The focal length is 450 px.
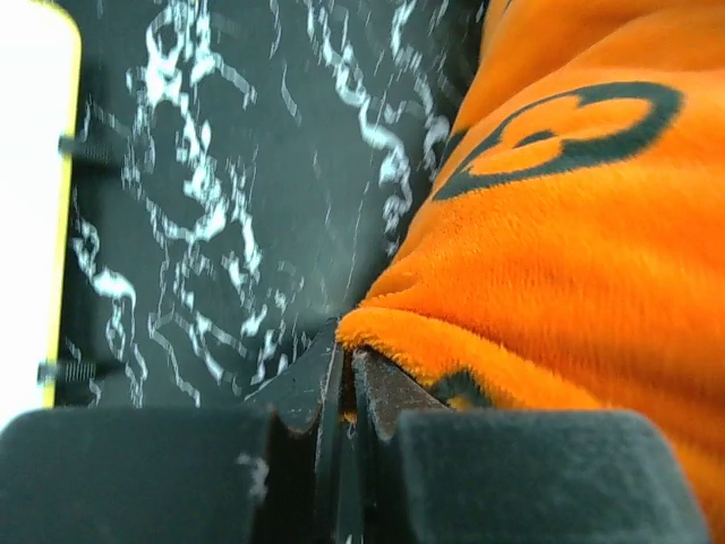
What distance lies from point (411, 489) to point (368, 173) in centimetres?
30.8

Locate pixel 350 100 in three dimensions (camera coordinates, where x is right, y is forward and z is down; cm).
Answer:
(-0.3, 33.0, -13.0)

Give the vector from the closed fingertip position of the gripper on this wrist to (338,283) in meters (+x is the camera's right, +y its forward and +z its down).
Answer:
(-0.010, 0.170, -0.012)

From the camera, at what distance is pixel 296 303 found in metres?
0.316

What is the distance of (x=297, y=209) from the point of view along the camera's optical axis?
1.056 feet

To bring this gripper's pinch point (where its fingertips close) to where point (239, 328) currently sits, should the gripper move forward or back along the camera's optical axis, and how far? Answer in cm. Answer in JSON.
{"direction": "forward", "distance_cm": 16.2}

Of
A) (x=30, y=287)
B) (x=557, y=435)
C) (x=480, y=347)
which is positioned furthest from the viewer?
(x=30, y=287)

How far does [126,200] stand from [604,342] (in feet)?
1.031

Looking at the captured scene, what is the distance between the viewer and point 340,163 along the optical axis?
0.325m

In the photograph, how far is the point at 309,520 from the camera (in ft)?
0.211

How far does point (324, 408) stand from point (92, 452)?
49mm

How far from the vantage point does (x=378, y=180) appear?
32.6 cm

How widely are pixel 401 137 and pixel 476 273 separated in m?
0.231

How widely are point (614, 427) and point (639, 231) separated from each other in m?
0.094

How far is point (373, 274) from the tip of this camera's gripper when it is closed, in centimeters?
17.4

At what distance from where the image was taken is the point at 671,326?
9.7 cm

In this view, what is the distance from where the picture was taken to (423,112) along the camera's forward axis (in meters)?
0.333

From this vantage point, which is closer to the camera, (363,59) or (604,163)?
(604,163)

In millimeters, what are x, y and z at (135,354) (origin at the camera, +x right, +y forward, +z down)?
(-151, 304, 55)

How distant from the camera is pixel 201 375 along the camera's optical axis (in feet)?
1.003

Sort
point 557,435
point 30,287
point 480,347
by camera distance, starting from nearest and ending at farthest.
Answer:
point 557,435 < point 480,347 < point 30,287

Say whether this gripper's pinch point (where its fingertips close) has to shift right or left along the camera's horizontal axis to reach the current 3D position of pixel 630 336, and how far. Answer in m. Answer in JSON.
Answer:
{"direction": "right", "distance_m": 0.065}

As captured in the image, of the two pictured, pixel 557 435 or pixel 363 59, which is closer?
pixel 557 435

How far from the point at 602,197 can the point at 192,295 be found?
268 millimetres

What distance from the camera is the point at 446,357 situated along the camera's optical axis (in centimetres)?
10.4

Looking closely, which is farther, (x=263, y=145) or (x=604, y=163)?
(x=263, y=145)

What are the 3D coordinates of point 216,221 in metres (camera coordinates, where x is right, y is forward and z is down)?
(-0.099, 0.319, -0.038)
